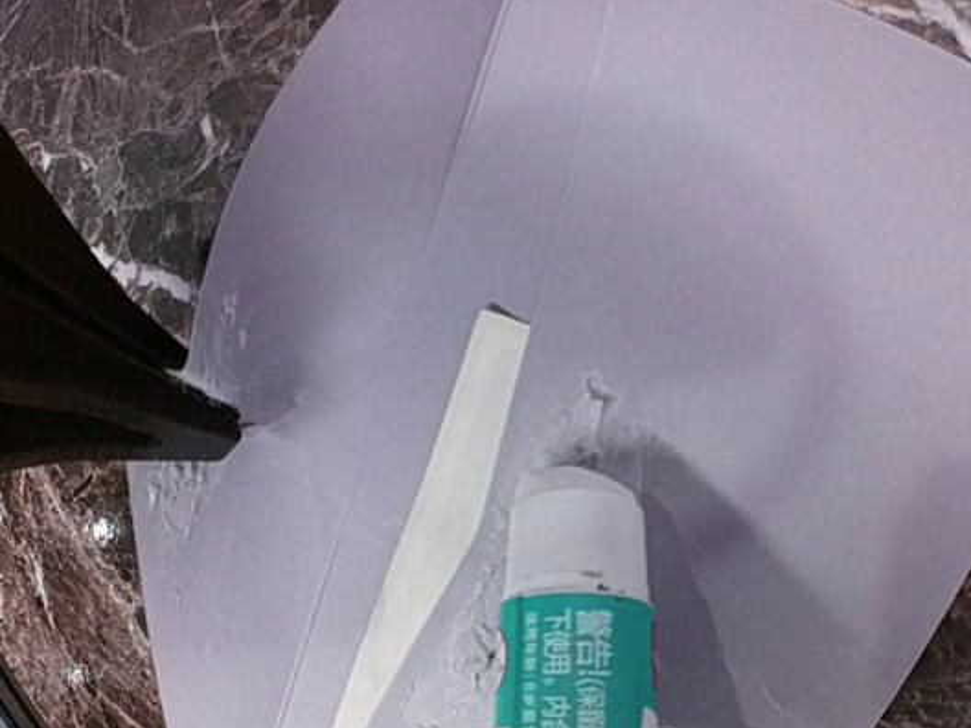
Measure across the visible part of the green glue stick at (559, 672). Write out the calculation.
Actual size ≈ 1.9 cm
Edges: (506, 672), (653, 672)
Size in the image = 653 - 506 = 147 px
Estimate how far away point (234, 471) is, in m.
0.129
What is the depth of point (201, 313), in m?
0.129
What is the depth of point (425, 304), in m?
0.112
